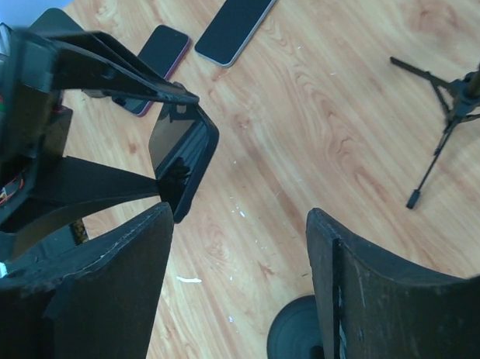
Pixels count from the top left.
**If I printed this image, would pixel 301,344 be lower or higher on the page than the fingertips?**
lower

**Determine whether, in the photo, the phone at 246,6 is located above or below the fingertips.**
above

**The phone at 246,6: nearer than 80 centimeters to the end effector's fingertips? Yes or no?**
yes

